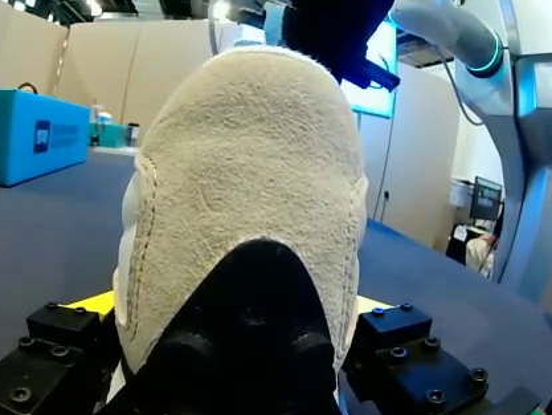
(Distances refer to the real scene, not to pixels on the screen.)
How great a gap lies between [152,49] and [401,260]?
2.504m

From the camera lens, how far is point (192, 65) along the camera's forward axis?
205.8cm

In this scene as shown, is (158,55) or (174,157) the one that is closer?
(174,157)

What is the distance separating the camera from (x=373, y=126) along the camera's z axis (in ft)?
7.481

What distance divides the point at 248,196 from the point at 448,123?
116.39 inches

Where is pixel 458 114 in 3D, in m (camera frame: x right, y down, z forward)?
(1.915, -0.872, 2.311)

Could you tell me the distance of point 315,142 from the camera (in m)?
0.078

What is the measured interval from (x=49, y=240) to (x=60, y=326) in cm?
17.7

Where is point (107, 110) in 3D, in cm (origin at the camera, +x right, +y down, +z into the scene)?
(-148.0, -85.4, 205.8)

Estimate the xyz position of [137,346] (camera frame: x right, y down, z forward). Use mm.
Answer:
(-37, 40, 64)

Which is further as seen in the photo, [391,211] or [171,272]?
[391,211]

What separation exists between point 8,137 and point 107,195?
17.8 cm

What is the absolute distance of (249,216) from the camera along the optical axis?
0.071m

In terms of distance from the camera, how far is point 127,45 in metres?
1.946

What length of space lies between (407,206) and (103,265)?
2.678 meters

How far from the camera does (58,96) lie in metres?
1.944

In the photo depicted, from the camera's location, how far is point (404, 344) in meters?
0.077

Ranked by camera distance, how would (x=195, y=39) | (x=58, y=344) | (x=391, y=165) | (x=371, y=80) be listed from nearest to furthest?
(x=58, y=344), (x=371, y=80), (x=195, y=39), (x=391, y=165)

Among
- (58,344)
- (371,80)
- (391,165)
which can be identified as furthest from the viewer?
(391,165)

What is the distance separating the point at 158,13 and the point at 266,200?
5.448 meters

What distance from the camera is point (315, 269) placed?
7.4 centimetres

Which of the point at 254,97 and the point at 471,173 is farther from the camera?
the point at 471,173

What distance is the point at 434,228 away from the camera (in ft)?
8.422
